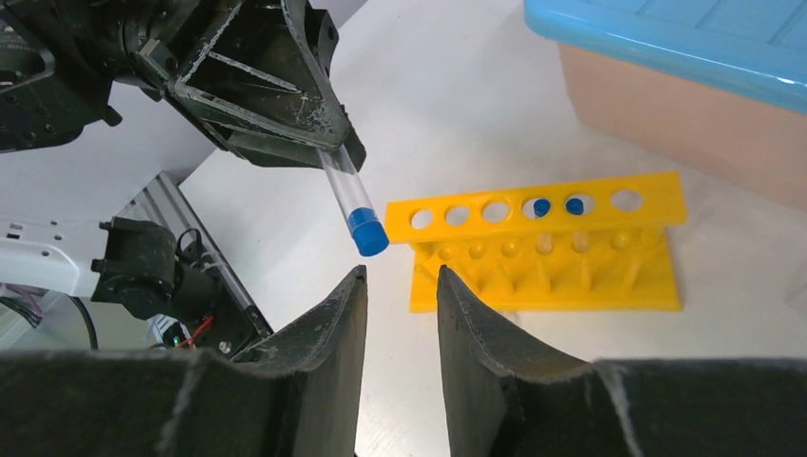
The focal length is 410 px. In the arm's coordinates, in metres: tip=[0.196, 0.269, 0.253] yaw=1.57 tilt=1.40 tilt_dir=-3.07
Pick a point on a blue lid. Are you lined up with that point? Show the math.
Blue lid: at (368, 233)
Where the gripper would land if lowered straight down: (515, 374)
Error right in the picture ≈ -0.011 m
Error up in the picture ≈ 0.016 m
Picture right, in the arm's axes = (cos(yaw), sin(yaw)) = (cos(1.57), sin(1.57)) = (0.001, 1.000)
Picture up, in the arm's axes = (-sin(yaw), cos(yaw)) = (-1.000, 0.001)
Move = error right · picture right + error up · picture up = -0.011 · (0.001, 1.000) + 0.016 · (-1.000, 0.001) = (-0.016, -0.011) m
Target = tip + move = (0.196, 0.269) + (-0.016, -0.011) = (0.180, 0.258) m
Distance to move = √((-0.016)² + (-0.011)²) = 0.019 m
Lined up (within 0.02 m)? 0.019 < 0.02, so yes
